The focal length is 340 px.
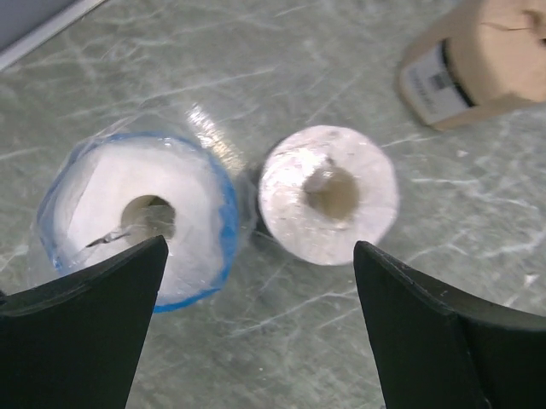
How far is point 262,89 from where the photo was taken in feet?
1.05

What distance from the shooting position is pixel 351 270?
34.6cm

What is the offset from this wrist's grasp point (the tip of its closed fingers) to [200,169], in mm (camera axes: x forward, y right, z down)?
(60, -39, -41)

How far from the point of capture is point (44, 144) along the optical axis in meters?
0.28

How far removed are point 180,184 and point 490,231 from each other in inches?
13.90

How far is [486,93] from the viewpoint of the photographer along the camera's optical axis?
257 mm

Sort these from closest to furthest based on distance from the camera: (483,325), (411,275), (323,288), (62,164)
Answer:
(483,325) → (411,275) → (62,164) → (323,288)

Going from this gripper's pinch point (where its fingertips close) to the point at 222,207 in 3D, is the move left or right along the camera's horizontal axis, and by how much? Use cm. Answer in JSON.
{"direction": "left", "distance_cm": 2.6}

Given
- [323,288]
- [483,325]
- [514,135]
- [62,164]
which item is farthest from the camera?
[514,135]

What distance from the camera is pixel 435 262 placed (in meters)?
0.36

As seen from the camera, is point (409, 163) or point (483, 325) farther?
point (409, 163)

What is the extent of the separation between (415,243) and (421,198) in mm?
48

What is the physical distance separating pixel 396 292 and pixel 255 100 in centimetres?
26.0

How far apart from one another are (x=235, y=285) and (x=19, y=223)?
196 millimetres

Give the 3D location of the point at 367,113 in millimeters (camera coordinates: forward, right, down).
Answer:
(342, 98, -95)

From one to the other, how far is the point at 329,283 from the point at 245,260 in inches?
3.57

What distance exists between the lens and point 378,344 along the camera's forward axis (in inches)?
4.47

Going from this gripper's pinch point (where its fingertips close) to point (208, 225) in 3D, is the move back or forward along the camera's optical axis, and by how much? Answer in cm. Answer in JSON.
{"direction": "forward", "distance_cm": 6.2}

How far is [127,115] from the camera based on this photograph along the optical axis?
0.974 feet

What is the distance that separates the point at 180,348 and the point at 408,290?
0.28m

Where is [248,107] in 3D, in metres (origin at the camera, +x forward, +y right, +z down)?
(0.318, -0.022, -0.094)

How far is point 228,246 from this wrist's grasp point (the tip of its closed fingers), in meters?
0.07

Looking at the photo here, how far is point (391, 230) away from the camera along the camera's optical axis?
0.35m

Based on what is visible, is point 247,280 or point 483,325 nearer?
point 483,325

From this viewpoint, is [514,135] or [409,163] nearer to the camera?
[409,163]

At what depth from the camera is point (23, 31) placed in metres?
0.28

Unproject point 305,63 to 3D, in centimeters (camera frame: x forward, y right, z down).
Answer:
(32.7, 3.3, -14.1)
